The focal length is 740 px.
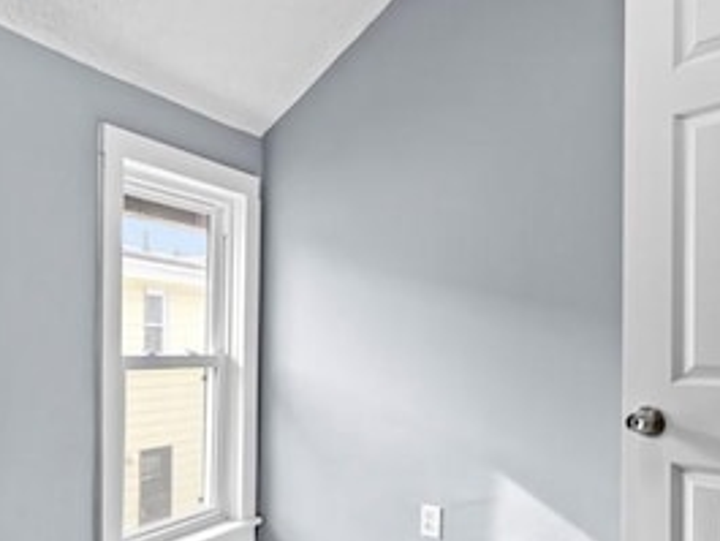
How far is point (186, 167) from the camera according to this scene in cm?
266

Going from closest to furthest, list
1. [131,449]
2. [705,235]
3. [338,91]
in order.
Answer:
[705,235] → [131,449] → [338,91]

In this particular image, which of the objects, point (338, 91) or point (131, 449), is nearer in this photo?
point (131, 449)

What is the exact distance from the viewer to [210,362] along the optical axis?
291 cm

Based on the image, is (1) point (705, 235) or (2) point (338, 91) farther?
(2) point (338, 91)

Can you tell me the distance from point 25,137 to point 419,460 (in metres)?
1.78

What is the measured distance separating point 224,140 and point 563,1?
124 cm

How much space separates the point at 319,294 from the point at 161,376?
2.36ft

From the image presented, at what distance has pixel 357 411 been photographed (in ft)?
9.55

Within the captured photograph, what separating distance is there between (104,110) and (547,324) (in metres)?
1.62

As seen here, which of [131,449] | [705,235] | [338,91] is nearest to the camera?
[705,235]

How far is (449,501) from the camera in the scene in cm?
274

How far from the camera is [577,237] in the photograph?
8.63ft

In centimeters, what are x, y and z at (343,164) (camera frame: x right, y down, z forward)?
(-9, -40, 302)

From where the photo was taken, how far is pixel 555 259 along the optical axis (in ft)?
8.71

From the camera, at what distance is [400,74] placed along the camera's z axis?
2.96 m

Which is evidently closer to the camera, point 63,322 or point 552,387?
point 63,322

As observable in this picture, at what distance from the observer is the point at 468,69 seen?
286cm

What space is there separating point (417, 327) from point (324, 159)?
2.55ft

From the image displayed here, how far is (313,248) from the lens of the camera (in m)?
3.04

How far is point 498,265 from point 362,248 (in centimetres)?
52

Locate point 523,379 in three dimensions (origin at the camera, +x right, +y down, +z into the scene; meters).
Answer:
(0.53, 0.38, 2.66)

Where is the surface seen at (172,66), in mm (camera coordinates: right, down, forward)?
(-655, -689, 2532)
